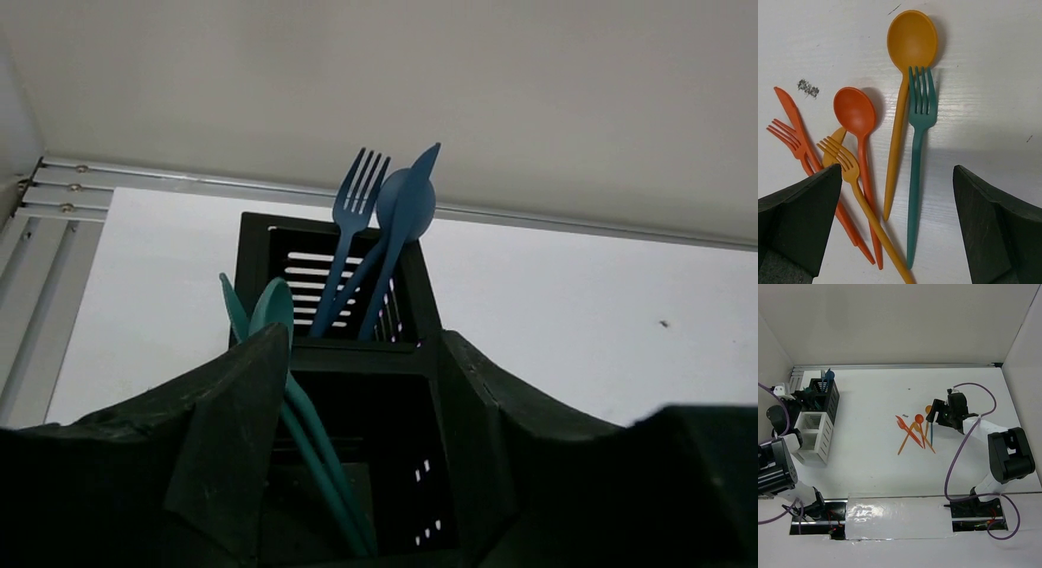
Question: what is distance of the blue spoon seen at (x=389, y=195) to the camera
Use cm.
Answer: 26.3 cm

Question: what is distance of the teal spoon seen at (x=272, y=311) to the camera
Use cm.
Answer: 17.5 cm

Question: what is distance of the surface at (x=210, y=215) to the camera
Use cm.
Answer: 43.7 cm

Question: what is distance of the blue fork seen at (x=356, y=190) to the camera
Use cm.
Answer: 26.3 cm

Question: what is distance of the surface at (x=199, y=364) to the camera
Use cm.
Answer: 33.3 cm

